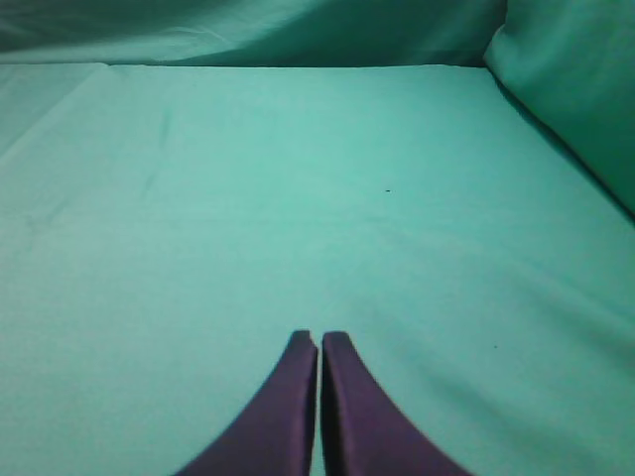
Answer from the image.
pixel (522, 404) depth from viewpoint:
0.261 metres
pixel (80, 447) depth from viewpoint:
0.242 metres
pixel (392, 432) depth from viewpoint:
0.071 metres
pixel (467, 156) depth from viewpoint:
0.468 metres
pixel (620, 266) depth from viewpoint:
0.342 metres
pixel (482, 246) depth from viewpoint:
0.362 metres
